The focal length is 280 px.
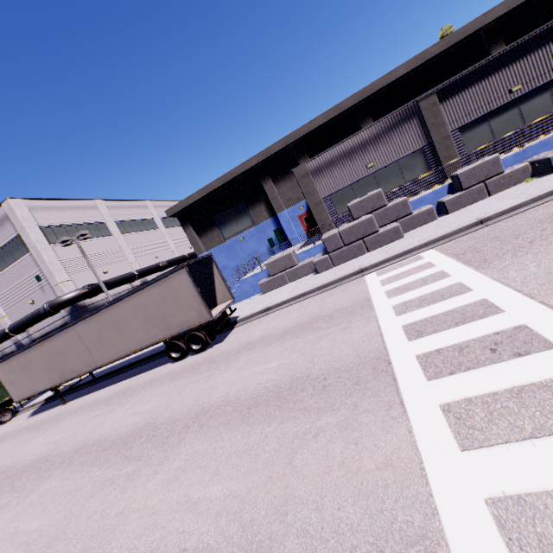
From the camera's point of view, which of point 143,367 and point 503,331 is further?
point 143,367

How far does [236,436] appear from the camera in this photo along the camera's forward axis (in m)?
5.68

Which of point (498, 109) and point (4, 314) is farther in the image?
point (4, 314)

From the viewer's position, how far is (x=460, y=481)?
3039mm

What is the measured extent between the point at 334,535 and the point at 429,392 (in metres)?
2.44

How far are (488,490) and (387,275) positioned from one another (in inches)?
340

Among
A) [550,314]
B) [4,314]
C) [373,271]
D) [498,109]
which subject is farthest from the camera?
[4,314]

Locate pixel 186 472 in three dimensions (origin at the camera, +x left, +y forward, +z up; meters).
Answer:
(1.75, 5.37, -3.80)

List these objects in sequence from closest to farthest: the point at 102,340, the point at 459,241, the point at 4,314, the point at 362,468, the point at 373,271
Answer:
the point at 362,468
the point at 459,241
the point at 373,271
the point at 102,340
the point at 4,314

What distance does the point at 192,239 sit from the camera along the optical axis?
29969 millimetres

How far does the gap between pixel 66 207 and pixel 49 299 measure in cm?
881

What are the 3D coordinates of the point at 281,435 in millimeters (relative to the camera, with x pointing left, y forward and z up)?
(-87, 5078, -2928)

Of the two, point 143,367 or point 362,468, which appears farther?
point 143,367

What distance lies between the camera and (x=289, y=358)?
8.01 metres

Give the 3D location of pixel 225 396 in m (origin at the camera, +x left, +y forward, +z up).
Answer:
(1.42, 7.64, -3.31)

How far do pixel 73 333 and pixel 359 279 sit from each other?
14.7 m

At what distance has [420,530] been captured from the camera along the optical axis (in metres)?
2.80

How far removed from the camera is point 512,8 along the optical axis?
19.5 meters

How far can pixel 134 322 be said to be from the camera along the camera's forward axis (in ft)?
43.9

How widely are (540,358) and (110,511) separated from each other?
792cm

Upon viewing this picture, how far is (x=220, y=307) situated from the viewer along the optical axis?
46.4ft

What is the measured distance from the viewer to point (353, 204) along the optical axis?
51.2 feet

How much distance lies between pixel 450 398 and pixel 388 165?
53.6ft
